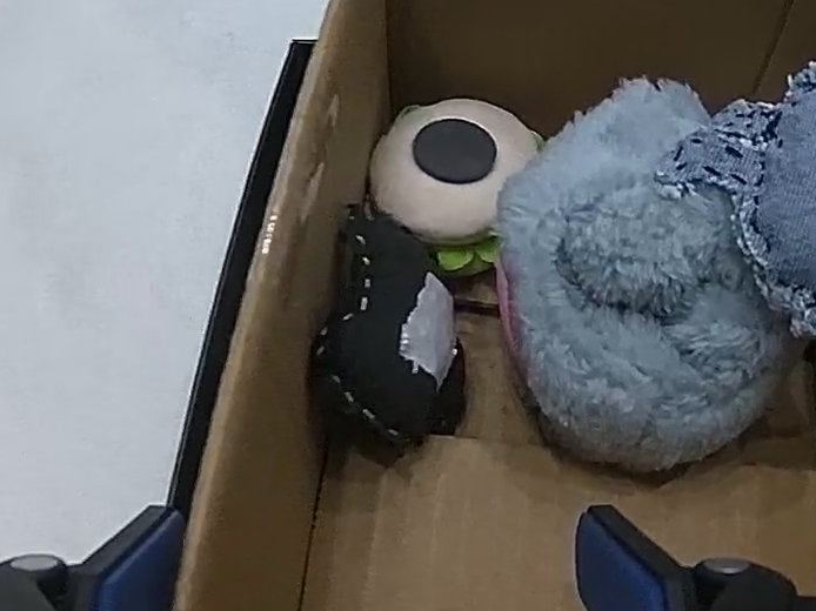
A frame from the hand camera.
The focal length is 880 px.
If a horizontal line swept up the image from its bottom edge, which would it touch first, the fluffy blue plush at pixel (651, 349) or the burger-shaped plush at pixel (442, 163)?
The fluffy blue plush
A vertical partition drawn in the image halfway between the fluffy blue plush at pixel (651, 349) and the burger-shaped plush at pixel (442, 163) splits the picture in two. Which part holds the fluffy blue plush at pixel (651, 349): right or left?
Right
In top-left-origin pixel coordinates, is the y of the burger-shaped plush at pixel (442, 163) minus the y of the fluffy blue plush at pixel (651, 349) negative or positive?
Negative
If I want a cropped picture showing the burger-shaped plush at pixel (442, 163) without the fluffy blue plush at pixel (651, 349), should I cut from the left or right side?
Right
